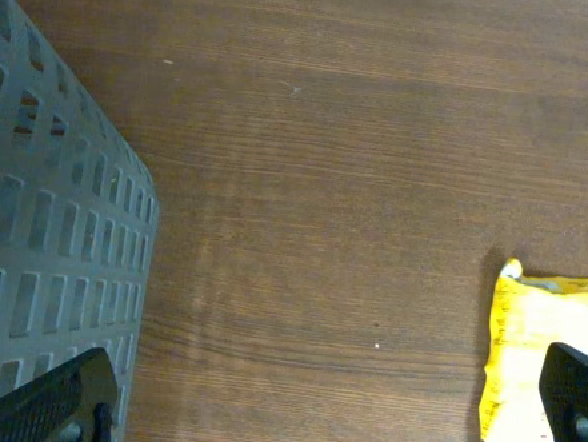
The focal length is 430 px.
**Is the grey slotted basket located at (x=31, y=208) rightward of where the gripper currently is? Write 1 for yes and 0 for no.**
0

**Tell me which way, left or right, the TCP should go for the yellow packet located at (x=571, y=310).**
right

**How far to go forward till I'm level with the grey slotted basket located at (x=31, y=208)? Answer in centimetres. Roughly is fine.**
10

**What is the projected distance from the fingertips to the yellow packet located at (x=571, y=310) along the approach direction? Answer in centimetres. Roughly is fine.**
21

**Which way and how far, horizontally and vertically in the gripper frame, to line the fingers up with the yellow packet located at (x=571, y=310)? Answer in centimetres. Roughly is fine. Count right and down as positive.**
[19, 15]

